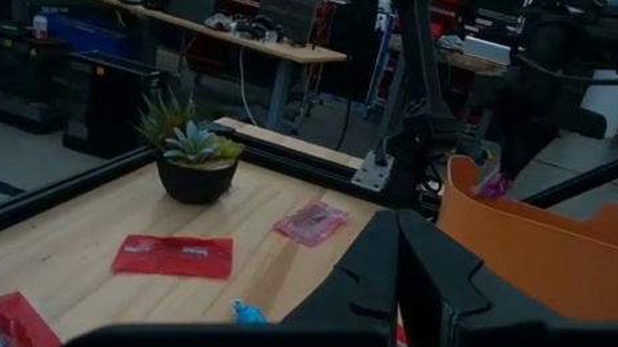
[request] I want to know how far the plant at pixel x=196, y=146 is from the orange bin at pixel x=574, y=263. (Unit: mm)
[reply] 445 millimeters
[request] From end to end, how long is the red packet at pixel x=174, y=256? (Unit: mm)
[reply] 111 millimeters
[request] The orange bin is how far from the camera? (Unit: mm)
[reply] 459 millimeters
